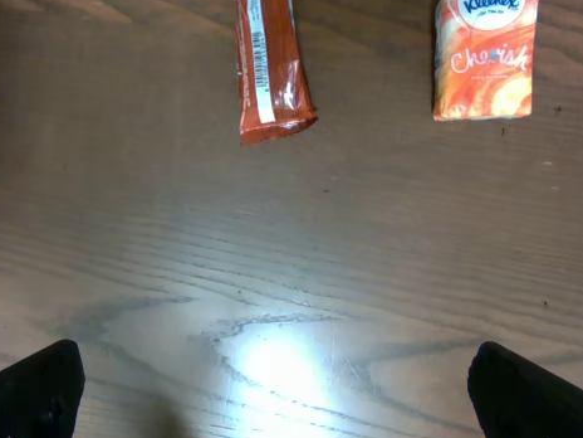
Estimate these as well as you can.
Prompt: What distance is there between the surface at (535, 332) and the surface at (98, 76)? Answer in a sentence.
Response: The real-world distance between the surface at (535, 332) and the surface at (98, 76) is approximately 35.9 cm.

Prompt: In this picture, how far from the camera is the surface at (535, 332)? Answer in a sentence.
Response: The range from the camera to the surface at (535, 332) is 30.4 cm.

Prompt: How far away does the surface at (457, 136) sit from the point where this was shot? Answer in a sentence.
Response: The distance from the camera to the surface at (457, 136) comes out to 28.1 cm.

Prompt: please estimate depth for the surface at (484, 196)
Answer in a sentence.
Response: The surface at (484, 196) appears at a camera distance of 28.8 cm.

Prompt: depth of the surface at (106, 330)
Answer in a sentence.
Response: In camera coordinates, the surface at (106, 330) has a depth of 29.8 cm.

